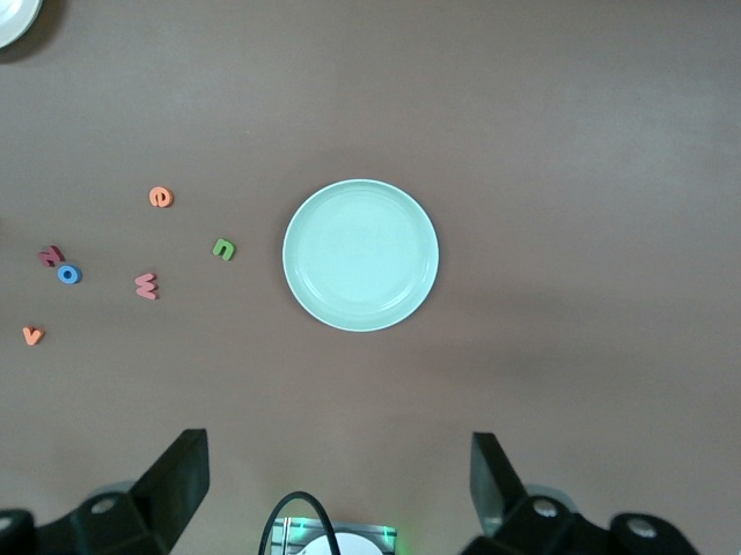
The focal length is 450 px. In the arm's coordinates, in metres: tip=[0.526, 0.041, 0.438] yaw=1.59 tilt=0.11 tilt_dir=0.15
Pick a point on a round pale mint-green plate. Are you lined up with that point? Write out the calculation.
Round pale mint-green plate: at (361, 257)
Where the gripper would land: (356, 251)
Error right in the image ≈ 0.007 m
Error up in the image ≈ -0.007 m
Image right, in the arm's axes = (cos(yaw), sin(yaw)) = (cos(1.59), sin(1.59)) = (-0.019, 1.000)
Image up, in the arm's axes = (-sin(yaw), cos(yaw)) = (-1.000, -0.019)
Move = error right × image right + error up × image up = 0.007 × (-0.019, 1.000) + (-0.007) × (-1.000, -0.019) = (0.007, 0.007) m
New position = tip + move = (0.526, 0.041) + (0.007, 0.007) = (0.533, 0.048) m
Length of the move = √(0.007² + 0.007²) = 0.010 m
Lined up (within 0.02 m)? 0.010 < 0.02, so yes
